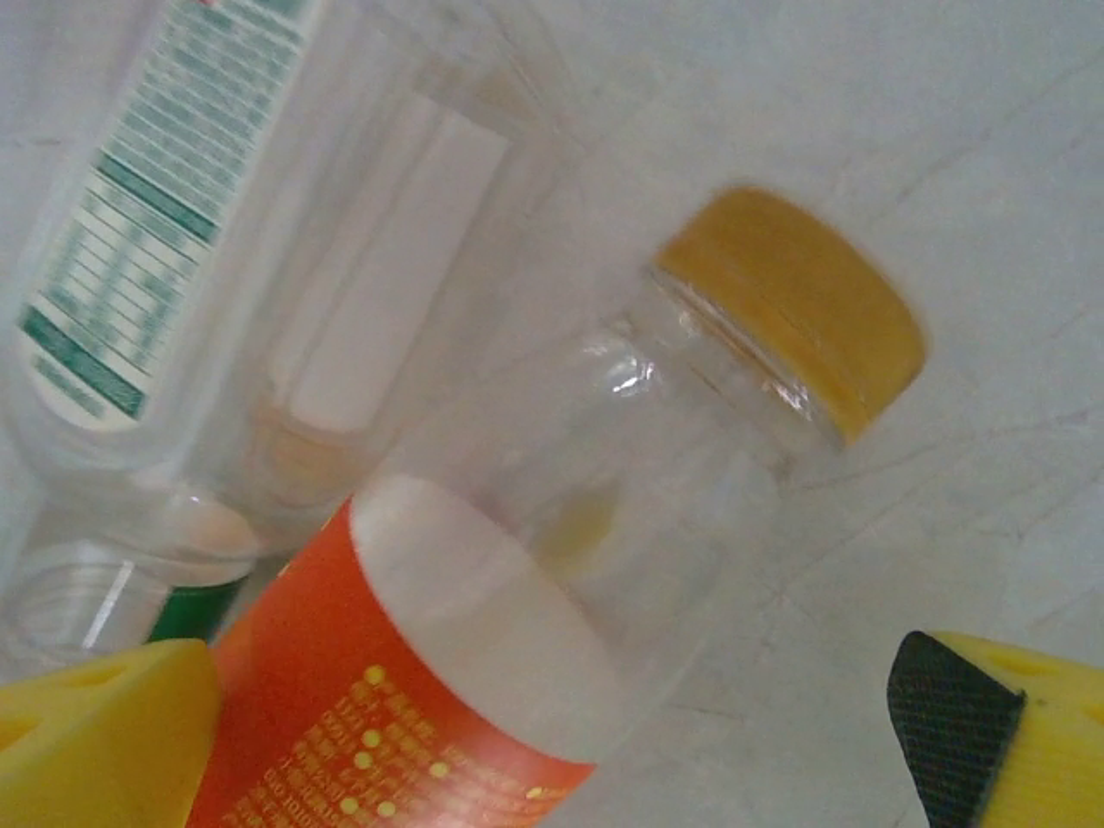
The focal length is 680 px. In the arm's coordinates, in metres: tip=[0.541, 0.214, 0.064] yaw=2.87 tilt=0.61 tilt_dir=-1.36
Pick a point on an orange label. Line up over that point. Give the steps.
Orange label: at (342, 732)
Going straight down, the gripper lands at: (554, 672)
Error right in the image ≈ -0.024 m
Error up in the image ≈ -0.005 m
Image right, in the arm's axes = (cos(yaw), sin(yaw)) = (cos(2.87), sin(2.87)) = (-0.963, 0.268)
Image up, in the arm's axes = (-sin(yaw), cos(yaw)) = (-0.268, -0.963)
Move = error right × image right + error up × image up = -0.024 × (-0.963, 0.268) + (-0.005) × (-0.268, -0.963) = (0.024, -0.002) m
Target = tip + move = (0.541, 0.214) + (0.024, -0.002) = (0.565, 0.212) m
Distance to move = √(0.024² + (-0.002)²) = 0.024 m
Lined up to begin with (within 0.02 m)? 0.024 ≥ 0.02, so no
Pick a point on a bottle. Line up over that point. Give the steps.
Bottle: at (511, 594)
Going straight down, the gripper lands at: (554, 672)
Error right in the image ≈ -0.005 m
Error up in the image ≈ 0.011 m
Image right, in the arm's axes = (cos(yaw), sin(yaw)) = (cos(2.87), sin(2.87)) = (-0.963, 0.268)
Image up, in the arm's axes = (-sin(yaw), cos(yaw)) = (-0.268, -0.963)
Move = error right × image right + error up × image up = -0.005 × (-0.963, 0.268) + 0.011 × (-0.268, -0.963) = (0.002, -0.012) m
Target = tip + move = (0.541, 0.214) + (0.002, -0.012) = (0.543, 0.202) m
Distance to move = √(0.002² + (-0.012)²) = 0.012 m
Lined up to begin with (within 0.02 m)? 0.012 < 0.02, so yes
